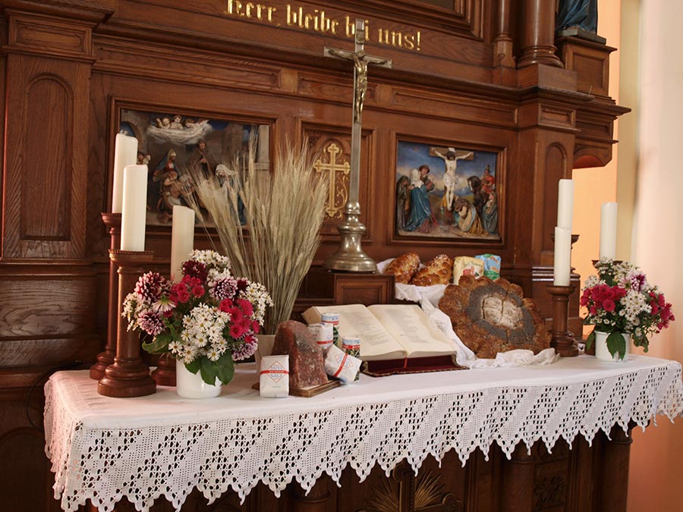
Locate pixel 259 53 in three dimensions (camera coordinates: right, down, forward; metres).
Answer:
(-0.43, -1.07, 3.75)

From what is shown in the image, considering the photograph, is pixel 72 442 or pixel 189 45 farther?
pixel 189 45

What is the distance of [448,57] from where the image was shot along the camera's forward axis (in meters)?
4.52

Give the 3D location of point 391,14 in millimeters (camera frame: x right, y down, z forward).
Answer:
(303, -1473, 4328)

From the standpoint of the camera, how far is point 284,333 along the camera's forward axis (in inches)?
108

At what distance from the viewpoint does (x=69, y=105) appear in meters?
3.14

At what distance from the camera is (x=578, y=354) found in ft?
12.7

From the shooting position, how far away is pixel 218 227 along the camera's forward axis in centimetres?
322

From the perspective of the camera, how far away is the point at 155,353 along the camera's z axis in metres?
2.54

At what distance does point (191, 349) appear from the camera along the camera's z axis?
2441 mm

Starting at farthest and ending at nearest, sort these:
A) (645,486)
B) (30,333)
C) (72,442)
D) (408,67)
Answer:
(645,486) → (408,67) → (30,333) → (72,442)

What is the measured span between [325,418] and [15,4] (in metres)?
2.18

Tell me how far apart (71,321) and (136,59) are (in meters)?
1.32

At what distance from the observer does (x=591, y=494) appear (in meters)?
3.92

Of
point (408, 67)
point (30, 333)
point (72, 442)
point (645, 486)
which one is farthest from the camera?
point (645, 486)

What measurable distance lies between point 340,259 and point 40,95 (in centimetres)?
159

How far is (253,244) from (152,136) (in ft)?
2.83

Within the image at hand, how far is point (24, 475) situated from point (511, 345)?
2.36m

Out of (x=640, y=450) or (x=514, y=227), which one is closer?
(x=514, y=227)

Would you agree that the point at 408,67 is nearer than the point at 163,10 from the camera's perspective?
No

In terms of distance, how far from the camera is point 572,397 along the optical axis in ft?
10.7

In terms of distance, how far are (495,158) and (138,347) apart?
2878 millimetres

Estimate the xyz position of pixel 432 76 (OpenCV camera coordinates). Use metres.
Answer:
(0.55, -1.07, 4.24)
